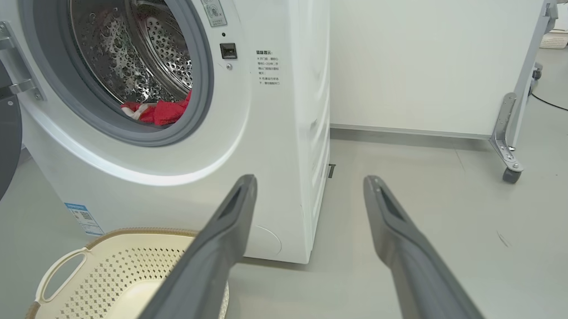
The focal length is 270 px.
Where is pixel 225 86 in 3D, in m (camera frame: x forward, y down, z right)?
(0.401, -0.107, -0.086)

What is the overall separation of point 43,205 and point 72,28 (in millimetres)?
624

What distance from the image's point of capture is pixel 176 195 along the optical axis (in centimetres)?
52.9

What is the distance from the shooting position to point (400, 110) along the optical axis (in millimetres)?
914

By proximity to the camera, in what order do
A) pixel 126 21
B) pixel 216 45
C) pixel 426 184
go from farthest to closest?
pixel 426 184 → pixel 126 21 → pixel 216 45

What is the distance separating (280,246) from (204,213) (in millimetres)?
162

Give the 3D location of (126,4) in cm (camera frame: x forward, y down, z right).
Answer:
(67.5, -38.3, -38.8)

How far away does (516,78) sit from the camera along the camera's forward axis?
75.9 centimetres

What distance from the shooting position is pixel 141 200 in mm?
562

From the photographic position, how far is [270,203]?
19.21 inches

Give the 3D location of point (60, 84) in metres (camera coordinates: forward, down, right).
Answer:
(0.469, -0.128, -0.379)

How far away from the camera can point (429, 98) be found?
864 millimetres

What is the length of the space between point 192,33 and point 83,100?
277mm

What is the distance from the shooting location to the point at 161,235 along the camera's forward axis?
534 millimetres

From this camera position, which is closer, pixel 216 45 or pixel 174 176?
pixel 216 45

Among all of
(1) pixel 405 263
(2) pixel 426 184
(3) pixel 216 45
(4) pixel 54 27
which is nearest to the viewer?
(1) pixel 405 263

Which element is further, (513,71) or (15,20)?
(513,71)

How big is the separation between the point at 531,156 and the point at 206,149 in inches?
41.46

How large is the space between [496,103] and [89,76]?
3.531ft

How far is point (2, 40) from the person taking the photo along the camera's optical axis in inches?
16.92

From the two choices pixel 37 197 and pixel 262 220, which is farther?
pixel 37 197

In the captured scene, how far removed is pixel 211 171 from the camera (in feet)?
1.557

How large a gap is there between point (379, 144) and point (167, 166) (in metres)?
0.760
